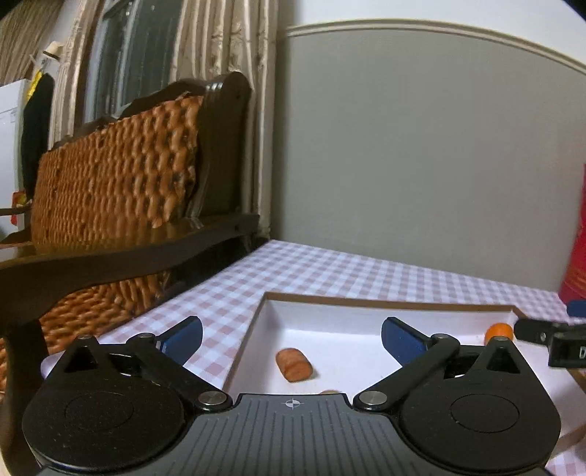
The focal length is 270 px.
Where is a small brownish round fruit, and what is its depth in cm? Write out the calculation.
Location: (293, 364)
Edge pixels: (281, 373), (305, 356)
Apparent span = √((305 − 281)² + (373 − 356)²) = 29 px
Real span ≈ 2.5 cm
Depth = focal length × real span ÷ apparent span = 270 × 2.5 ÷ 29 = 23.3 cm
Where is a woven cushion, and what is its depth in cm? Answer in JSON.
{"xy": [125, 177], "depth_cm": 59.6}
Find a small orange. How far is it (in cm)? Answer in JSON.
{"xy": [503, 329], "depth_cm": 24.2}
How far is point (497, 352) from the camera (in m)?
0.074
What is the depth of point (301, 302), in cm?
29.3
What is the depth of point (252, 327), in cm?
24.1
